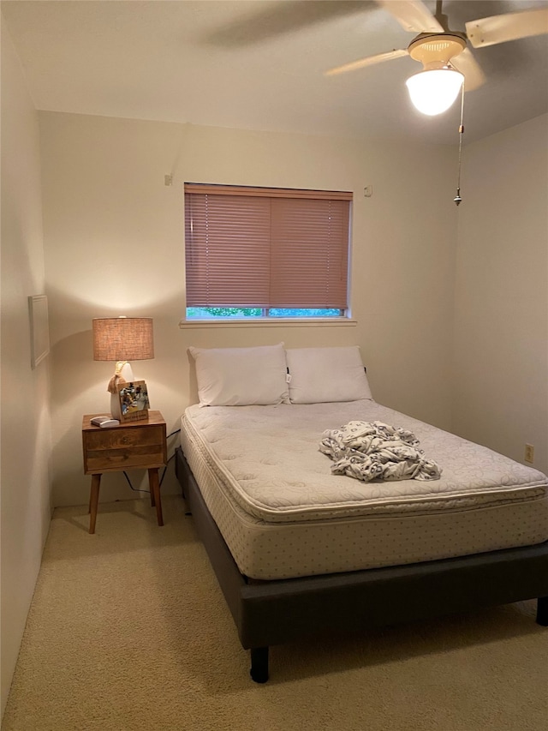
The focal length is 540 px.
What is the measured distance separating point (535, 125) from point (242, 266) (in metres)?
2.05

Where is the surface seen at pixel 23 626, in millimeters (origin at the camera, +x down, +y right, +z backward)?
(1042, -1003, -2180)

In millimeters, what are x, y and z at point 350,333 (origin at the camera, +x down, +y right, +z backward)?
(-233, 564, -4008)

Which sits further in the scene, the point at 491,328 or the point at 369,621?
the point at 491,328

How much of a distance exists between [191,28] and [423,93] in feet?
3.26

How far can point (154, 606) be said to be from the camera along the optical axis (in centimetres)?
238

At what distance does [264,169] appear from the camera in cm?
371

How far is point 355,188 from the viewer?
3908 millimetres

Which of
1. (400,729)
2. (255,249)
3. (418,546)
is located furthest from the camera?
(255,249)

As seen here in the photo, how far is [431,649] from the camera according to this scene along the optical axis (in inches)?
81.9

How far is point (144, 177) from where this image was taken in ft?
11.5

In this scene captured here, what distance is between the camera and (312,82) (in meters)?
2.80

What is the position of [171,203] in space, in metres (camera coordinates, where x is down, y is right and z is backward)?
(-1.06, -0.67, -3.56)

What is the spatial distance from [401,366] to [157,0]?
2.87m

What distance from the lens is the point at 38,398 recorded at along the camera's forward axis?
289cm

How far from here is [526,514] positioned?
2154 mm

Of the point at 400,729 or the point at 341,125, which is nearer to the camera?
the point at 400,729

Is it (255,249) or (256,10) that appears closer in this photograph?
(256,10)

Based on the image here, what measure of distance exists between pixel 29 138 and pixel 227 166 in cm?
124

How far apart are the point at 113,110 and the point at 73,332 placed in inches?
53.7

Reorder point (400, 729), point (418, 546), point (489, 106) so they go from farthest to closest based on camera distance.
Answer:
1. point (489, 106)
2. point (418, 546)
3. point (400, 729)

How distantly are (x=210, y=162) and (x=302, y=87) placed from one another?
0.93 meters

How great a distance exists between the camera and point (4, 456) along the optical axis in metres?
1.91
